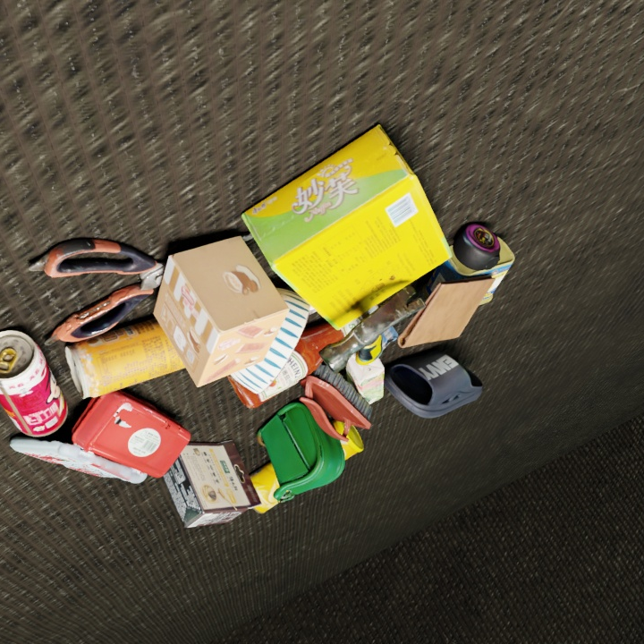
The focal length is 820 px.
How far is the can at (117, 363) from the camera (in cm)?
82.8
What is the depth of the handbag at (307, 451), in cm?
123.1
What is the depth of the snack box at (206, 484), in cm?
117.1
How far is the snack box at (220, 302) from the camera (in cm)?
76.9
